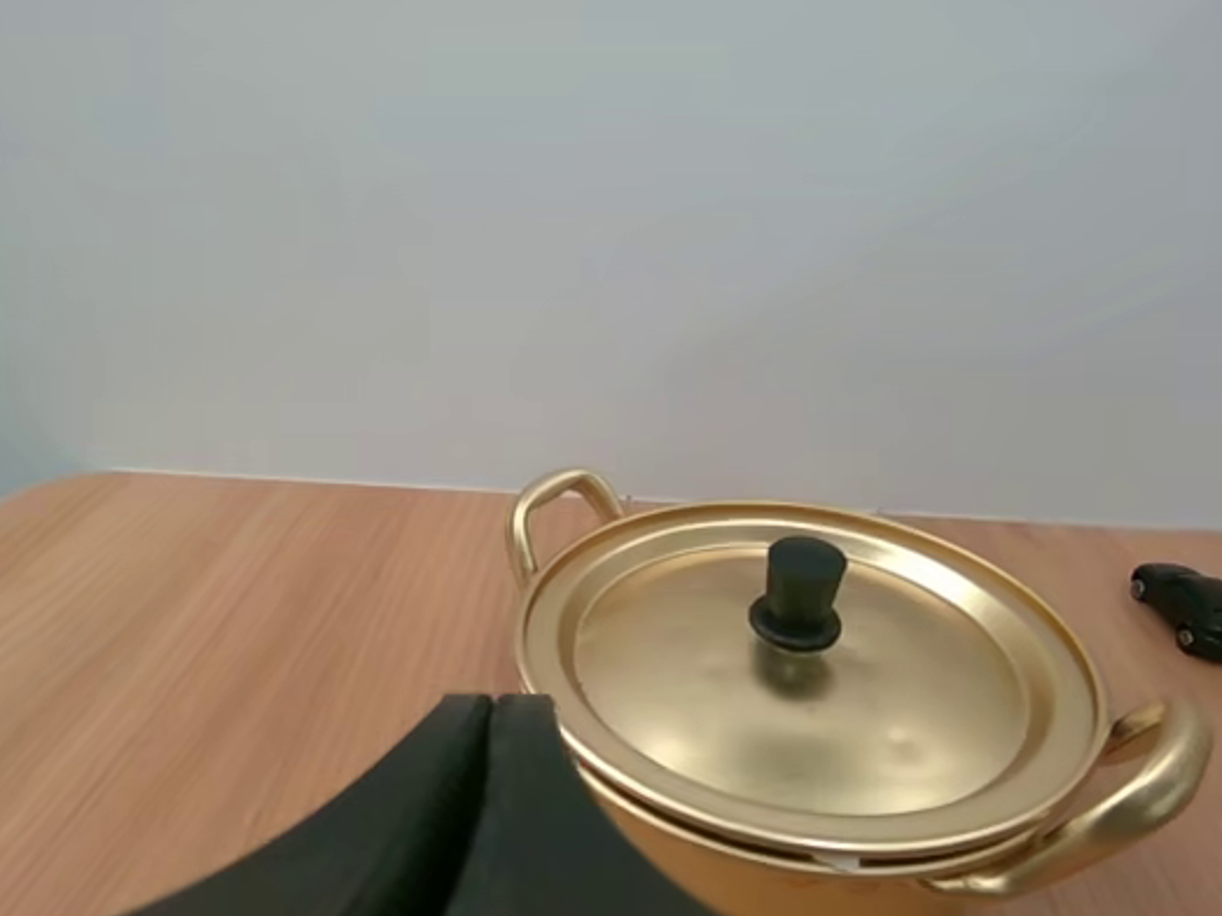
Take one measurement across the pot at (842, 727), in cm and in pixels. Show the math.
Real span ≈ 18.1 cm
Edge pixels: (518, 496), (1053, 880)
Apparent span = √((1053 − 518)² + (880 − 496)²) = 659 px
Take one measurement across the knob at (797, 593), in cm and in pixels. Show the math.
Real span ≈ 3.2 cm
Edge pixels: (792, 649), (804, 536)
Apparent span = √((804 − 792)² + (649 − 536)²) = 114 px
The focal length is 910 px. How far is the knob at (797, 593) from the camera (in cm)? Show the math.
Distance = focal length × real span / apparent span = 910 × 3.2 / 114 = 25.5 cm
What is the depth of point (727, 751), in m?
0.220
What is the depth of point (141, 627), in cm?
38.8
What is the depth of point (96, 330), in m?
0.481
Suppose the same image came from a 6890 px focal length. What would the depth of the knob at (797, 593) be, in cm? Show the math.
Distance = focal length × real span / apparent span = 6890 × 3.2 / 114 = 193.4 cm
